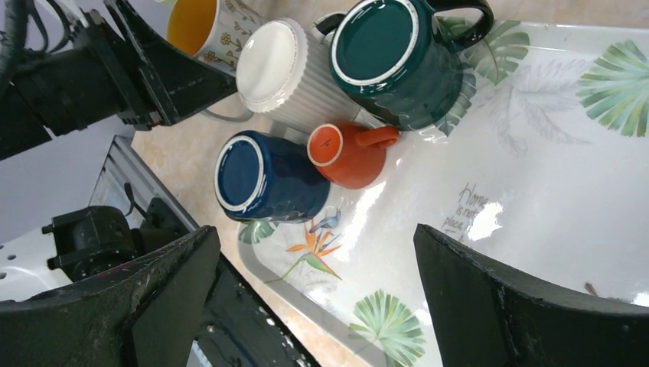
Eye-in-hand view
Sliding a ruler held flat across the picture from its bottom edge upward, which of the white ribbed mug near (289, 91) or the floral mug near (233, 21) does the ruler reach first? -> the white ribbed mug
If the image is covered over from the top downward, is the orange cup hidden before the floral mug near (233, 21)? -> no
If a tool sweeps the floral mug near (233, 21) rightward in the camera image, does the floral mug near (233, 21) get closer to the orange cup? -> yes
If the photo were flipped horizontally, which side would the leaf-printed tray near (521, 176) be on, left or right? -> left
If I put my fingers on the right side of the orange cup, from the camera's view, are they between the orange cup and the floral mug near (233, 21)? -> no
